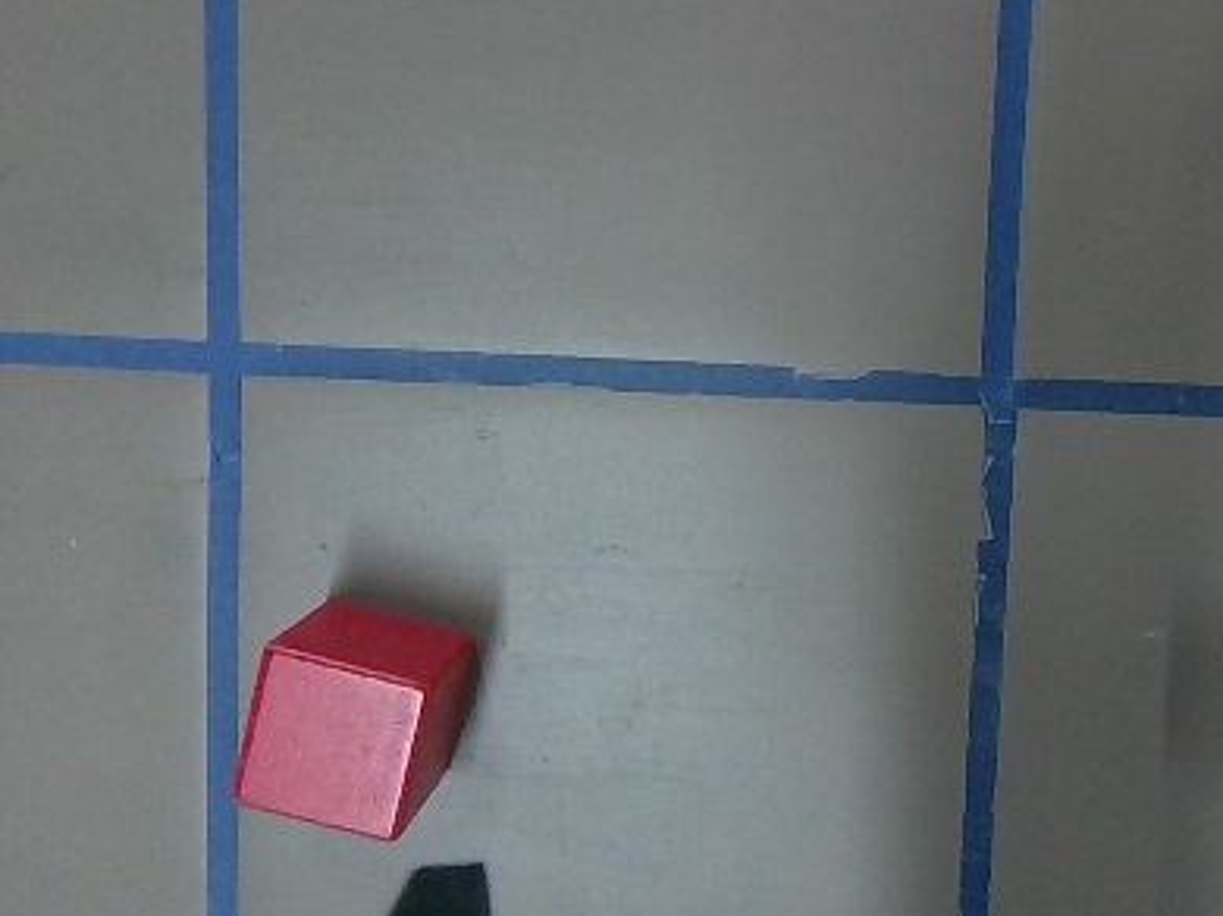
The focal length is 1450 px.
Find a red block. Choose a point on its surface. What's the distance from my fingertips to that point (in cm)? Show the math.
Where the fingertips would meet: at (924, 888), depth ≈ 16.0 cm
Red block: at (359, 697), depth ≈ 40.9 cm
Forward = object depth - fingertip depth = 40.9 - 16.0 = 24.9 cm
Right of the fingertips ≈ -14.0 cm
Down from the fingertips ≈ 3.6 cm
Total distance = √(forward² + right² + down²) = √(24.9² + (-14.0)² + 3.6²) = 28.8 cm
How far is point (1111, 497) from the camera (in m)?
0.448
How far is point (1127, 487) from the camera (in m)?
0.447
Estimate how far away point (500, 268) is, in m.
0.444
